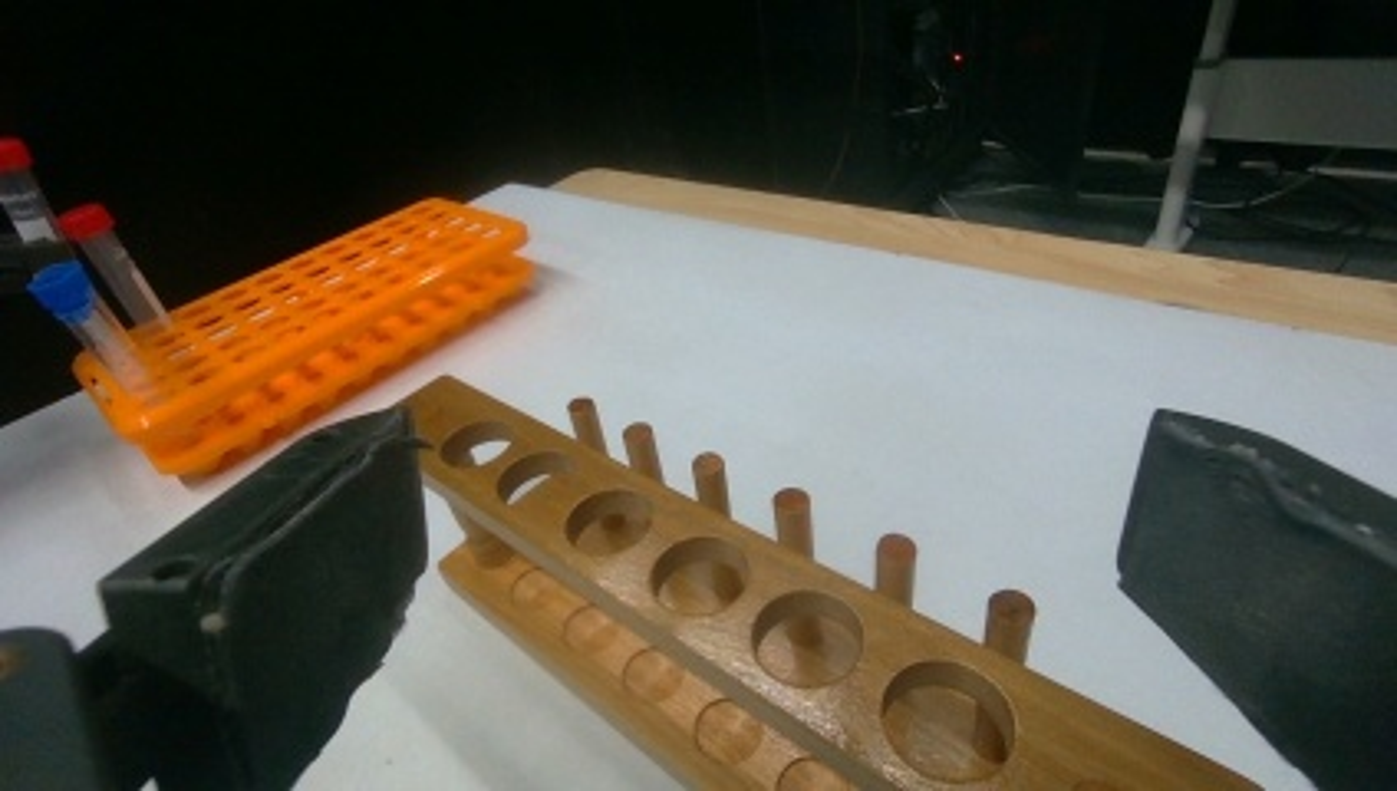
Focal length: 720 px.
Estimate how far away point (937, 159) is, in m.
1.905
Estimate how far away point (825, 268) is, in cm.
44.7
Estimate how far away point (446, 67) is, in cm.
123.1
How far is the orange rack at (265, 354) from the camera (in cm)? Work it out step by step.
True size ~ 23.3 cm
Edges: (115, 427), (524, 236)
Size in the image = sqrt((524 - 115)**2 + (427 - 236)**2) = 451 px
Distance = focal length * true size / size in the image = 720 * 23.3 / 451 = 37.2 cm
